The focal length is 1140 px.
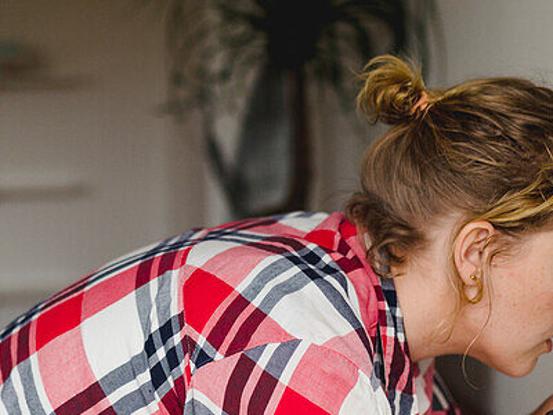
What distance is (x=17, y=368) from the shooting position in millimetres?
1012

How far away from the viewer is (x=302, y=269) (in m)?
0.95

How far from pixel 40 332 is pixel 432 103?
1.34ft

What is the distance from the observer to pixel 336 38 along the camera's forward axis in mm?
2469

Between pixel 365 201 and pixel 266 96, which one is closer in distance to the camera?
pixel 365 201

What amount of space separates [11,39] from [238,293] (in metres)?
3.99

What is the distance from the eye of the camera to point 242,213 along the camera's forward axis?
2.89 metres

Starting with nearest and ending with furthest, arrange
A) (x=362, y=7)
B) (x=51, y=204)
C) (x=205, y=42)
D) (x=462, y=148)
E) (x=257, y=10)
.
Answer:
(x=462, y=148) → (x=362, y=7) → (x=257, y=10) → (x=205, y=42) → (x=51, y=204)

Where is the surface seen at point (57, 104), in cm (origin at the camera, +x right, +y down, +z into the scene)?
(-93, -44, 477)

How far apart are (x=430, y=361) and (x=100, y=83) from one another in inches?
150

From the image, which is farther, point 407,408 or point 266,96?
point 266,96

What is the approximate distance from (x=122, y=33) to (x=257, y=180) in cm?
215

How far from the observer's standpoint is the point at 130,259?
104cm

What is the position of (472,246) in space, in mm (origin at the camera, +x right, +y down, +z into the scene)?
(168, 33, 1013)

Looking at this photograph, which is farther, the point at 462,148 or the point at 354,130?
the point at 354,130

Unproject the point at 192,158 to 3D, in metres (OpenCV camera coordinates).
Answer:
(-0.30, -0.18, 4.08)

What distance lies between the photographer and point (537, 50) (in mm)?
1696

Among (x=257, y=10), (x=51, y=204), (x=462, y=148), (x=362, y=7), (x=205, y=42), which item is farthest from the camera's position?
(x=51, y=204)

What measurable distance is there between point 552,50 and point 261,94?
125 centimetres

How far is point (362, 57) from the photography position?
2.33m

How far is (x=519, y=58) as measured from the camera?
1.76 m

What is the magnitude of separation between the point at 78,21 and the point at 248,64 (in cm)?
240

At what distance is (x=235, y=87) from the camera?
301cm
